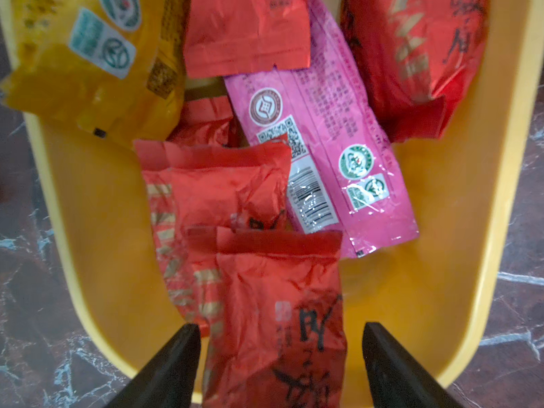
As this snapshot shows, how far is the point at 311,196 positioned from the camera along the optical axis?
0.103m

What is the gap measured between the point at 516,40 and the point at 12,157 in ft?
0.912

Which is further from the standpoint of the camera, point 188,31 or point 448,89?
point 188,31

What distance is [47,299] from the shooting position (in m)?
0.198

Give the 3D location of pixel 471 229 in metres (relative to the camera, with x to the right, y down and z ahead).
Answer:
(0.069, 0.008, 0.076)

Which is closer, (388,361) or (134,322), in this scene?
(388,361)

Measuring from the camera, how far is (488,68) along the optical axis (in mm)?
68

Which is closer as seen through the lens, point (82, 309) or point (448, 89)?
point (448, 89)

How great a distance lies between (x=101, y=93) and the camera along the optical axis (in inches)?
3.29

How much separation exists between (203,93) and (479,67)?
0.112 metres

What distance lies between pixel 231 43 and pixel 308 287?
0.311 ft

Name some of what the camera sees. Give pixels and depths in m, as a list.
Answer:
- storage box (449, 247): 0.087 m
- pink tea bag (336, 158): 0.095 m
- red tea bag (272, 282): 0.076 m

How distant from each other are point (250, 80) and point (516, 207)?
0.161 metres

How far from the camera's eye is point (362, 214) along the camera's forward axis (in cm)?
10.2

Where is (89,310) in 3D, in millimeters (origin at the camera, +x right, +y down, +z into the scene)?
(-81, 44, 105)

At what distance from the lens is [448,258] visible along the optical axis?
0.288ft

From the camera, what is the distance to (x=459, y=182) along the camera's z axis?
0.264 ft

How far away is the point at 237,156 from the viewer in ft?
0.279
